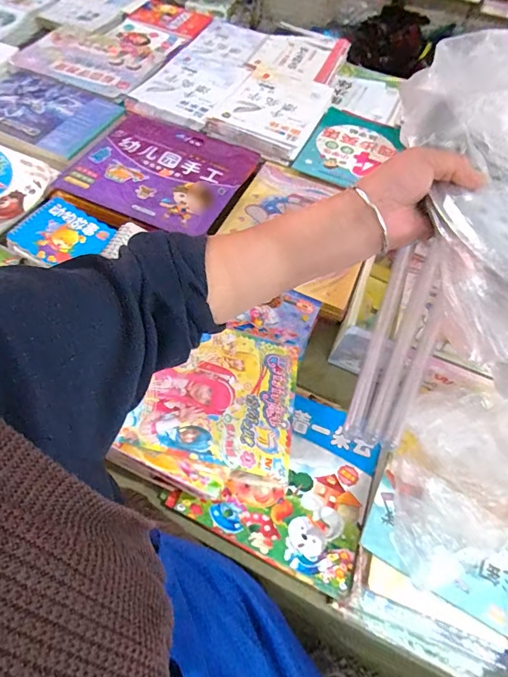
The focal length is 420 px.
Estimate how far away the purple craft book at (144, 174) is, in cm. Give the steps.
Edge pixels: (53, 189), (260, 158)
True span ≈ 39.5 cm
Span in pixels = √((260 − 53)² + (189 − 158)²) = 209 px
Depth = focal length × true span ÷ span in pixels = 420 × 39.5 ÷ 209 = 79.4 cm
